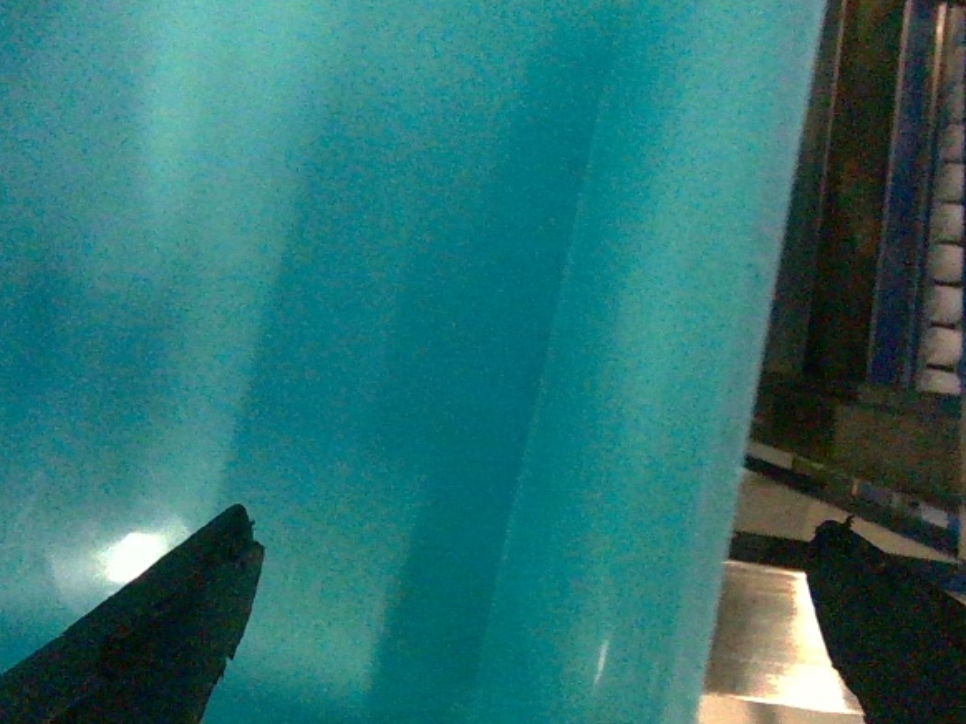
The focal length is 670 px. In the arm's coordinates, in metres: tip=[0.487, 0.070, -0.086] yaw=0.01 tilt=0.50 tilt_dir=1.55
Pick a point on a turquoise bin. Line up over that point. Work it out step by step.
Turquoise bin: pixel (390, 260)
Where the gripper would land: (509, 468)
Error right in the picture ≈ -0.030 m
Error up in the picture ≈ 0.051 m
Picture right, in the arm's axes = (cos(yaw), sin(yaw)) = (cos(0.01), sin(0.01)) = (1.000, 0.010)
Picture up, in the arm's axes = (-sin(yaw), cos(yaw)) = (-0.010, 1.000)
Move = error right × picture right + error up × picture up = -0.030 × (1.000, 0.010) + 0.051 × (-0.010, 1.000) = (-0.031, 0.051) m
Goal = tip + move = (0.487, 0.070) + (-0.031, 0.051) = (0.456, 0.121) m
Distance to move = √((-0.031)² + 0.051²) = 0.060 m
Lined up to begin with (within 0.02 m)? 0.060 ≥ 0.02, so no
